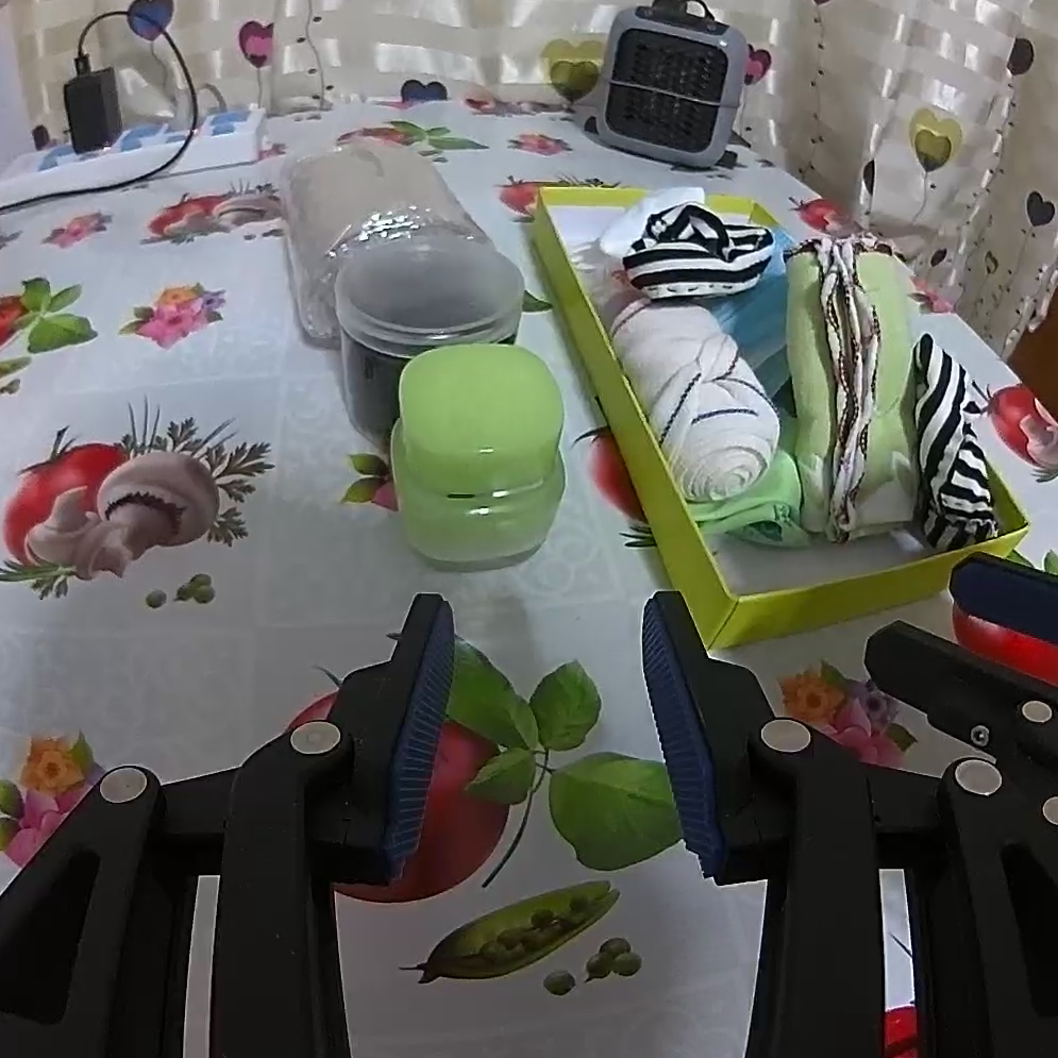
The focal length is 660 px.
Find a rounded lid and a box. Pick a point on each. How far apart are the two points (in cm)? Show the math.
Rounded lid: pixel (482, 408), depth ≈ 18.6 cm
Box: pixel (754, 605), depth ≈ 18.4 cm
Offset across the image ≈ 9.9 cm
Depth offset = 18.6 − 18.4 = 0.2 cm
Straight-line distance = √(offset across the image² + depth offset²) = √(9.9² + 0.2²) = 9.9 cm
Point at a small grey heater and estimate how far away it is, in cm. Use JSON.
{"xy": [671, 87], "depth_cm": 48.0}
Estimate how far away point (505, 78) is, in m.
0.586
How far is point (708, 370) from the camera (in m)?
0.220
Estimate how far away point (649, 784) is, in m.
0.170
